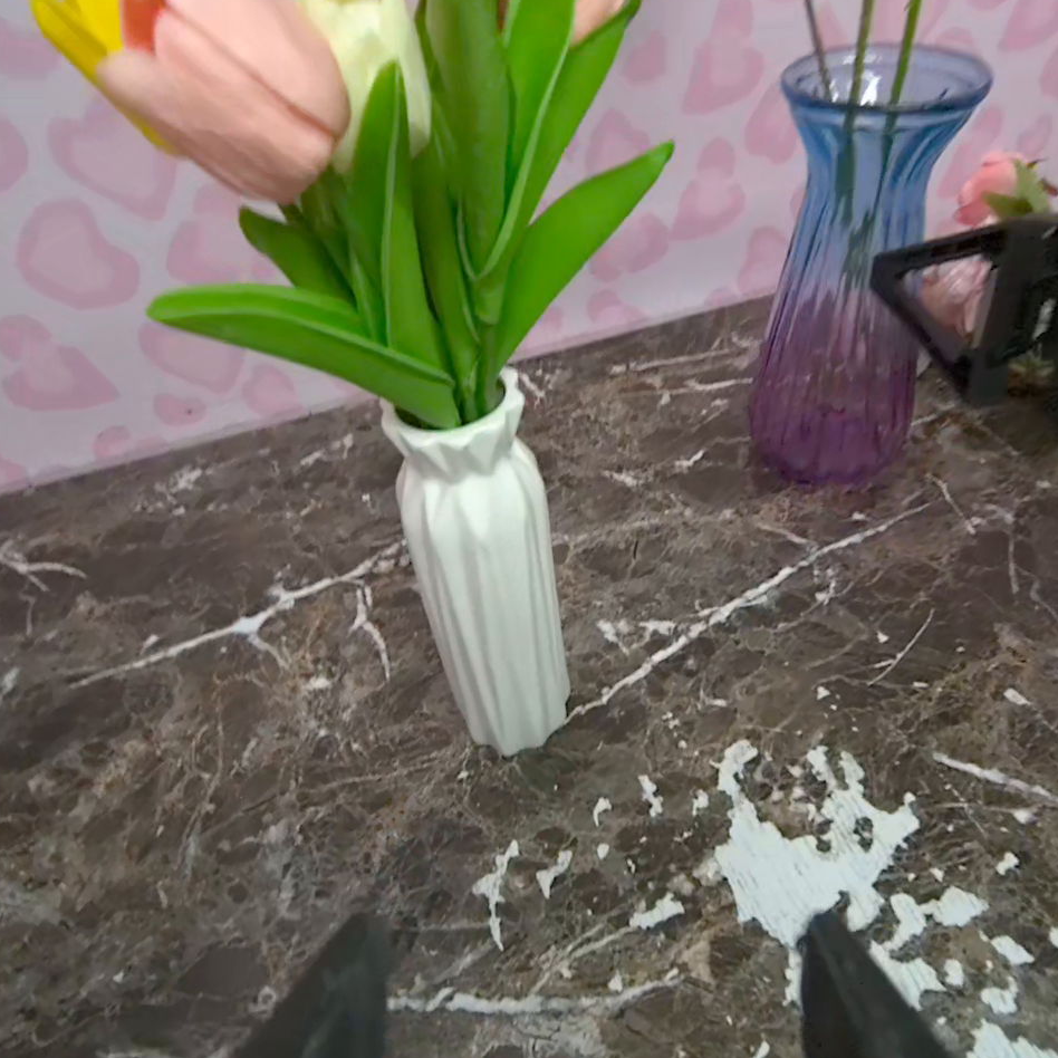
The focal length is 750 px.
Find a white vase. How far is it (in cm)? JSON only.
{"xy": [470, 475], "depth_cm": 26.9}
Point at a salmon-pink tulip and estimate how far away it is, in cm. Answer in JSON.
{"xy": [224, 70], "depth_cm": 13.5}
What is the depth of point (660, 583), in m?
0.450
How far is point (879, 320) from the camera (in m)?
0.430
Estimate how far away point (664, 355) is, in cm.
62.6
